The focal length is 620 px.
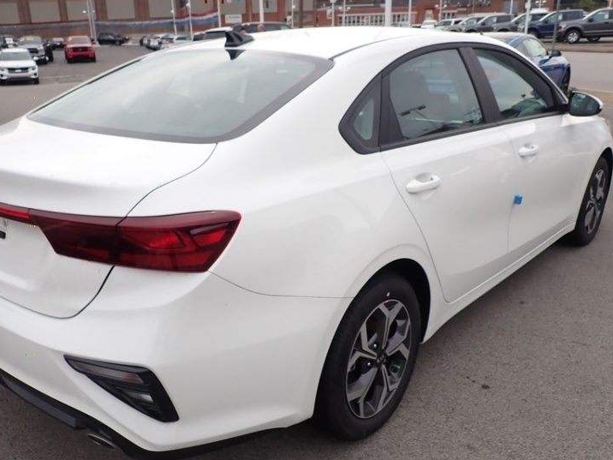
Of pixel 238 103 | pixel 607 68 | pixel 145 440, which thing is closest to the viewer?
pixel 145 440

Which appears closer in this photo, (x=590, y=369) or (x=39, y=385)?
(x=39, y=385)

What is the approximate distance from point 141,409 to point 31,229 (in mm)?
728

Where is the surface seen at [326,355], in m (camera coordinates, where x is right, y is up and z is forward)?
(0.07, -0.48, 2.37)

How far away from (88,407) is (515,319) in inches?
110

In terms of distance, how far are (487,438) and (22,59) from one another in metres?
26.1

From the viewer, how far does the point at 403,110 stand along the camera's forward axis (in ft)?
9.62

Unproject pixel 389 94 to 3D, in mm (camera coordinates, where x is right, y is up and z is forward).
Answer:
(377, 616, 2867)

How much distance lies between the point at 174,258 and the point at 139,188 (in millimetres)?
256

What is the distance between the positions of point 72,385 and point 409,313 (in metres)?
1.50

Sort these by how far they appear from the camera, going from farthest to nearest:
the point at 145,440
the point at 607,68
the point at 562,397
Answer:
the point at 607,68 > the point at 562,397 > the point at 145,440

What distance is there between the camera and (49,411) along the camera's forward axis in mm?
2107

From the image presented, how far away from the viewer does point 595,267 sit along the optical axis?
4781mm

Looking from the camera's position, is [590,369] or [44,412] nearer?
[44,412]

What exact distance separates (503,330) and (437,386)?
0.81m

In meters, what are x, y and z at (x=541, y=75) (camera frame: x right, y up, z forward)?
(1.53, 1.01, 4.19)

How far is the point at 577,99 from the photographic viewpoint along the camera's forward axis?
4255 millimetres

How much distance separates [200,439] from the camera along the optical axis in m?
2.05

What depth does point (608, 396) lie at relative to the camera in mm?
3119

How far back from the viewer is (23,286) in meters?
2.15

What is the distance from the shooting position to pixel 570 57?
1049 inches

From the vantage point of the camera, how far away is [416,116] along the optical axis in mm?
3016

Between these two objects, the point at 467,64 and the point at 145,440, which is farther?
the point at 467,64
